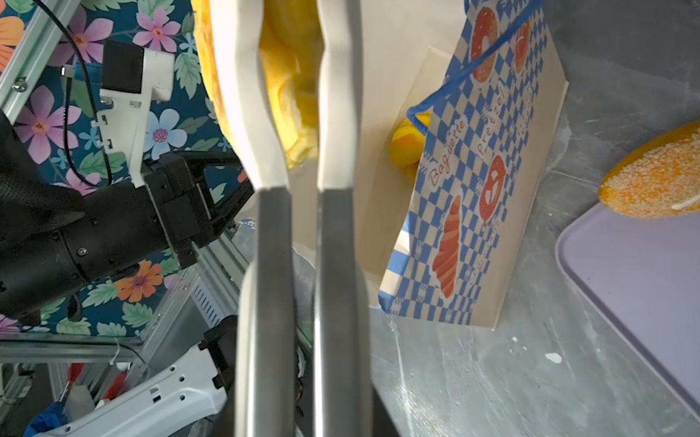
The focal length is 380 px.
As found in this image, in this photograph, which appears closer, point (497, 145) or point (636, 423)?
point (497, 145)

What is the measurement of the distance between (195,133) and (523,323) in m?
0.544

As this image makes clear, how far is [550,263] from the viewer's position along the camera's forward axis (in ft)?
1.457

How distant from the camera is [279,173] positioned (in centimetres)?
7.4

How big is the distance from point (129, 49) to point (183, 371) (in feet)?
1.100

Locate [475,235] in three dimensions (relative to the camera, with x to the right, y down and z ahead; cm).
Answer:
(9.5, 1.1, 31.6)

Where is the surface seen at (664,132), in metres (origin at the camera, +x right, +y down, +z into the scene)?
(0.311, -0.084, 0.420)

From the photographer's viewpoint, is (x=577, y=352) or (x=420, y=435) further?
(x=420, y=435)

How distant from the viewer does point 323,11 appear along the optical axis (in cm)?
8.2

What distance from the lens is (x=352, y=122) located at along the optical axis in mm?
78

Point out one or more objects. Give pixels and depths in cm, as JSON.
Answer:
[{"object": "sugared oval bun", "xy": [672, 169], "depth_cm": 35.8}]

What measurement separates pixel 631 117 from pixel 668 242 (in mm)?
127

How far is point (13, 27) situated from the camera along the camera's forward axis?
38.6 centimetres

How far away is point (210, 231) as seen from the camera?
0.279 meters

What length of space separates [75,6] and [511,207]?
52.5 centimetres

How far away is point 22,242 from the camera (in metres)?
0.214

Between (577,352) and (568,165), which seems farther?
(568,165)

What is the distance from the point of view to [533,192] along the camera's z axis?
44.6 centimetres
